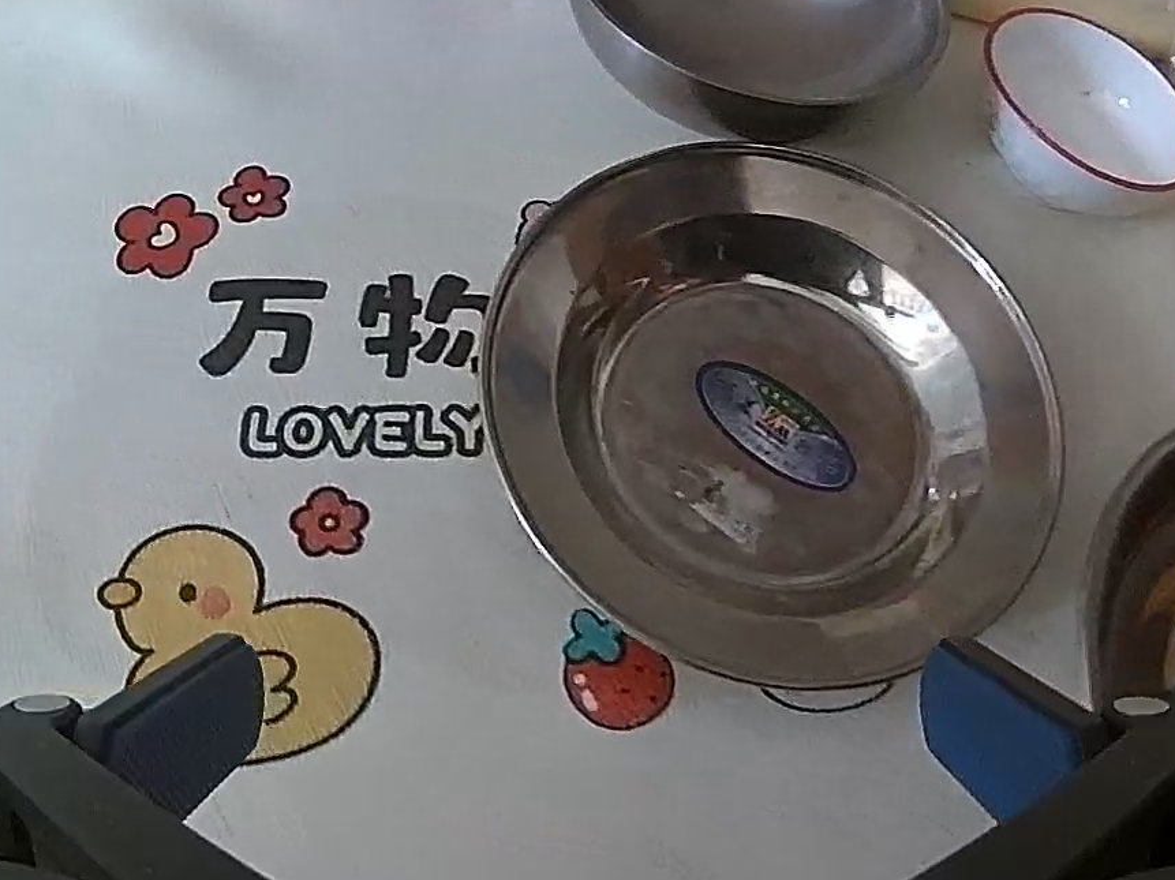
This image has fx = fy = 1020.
### Can you tell me if the stickered steel plate near (770, 418) is too wide for a gripper that opens to 210mm? Format: JSON
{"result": false}

### Holding the camera still, in which sideways direction must the stickered steel plate near (770, 418) be moved to be centred in the image? Format: JSON
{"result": "left"}

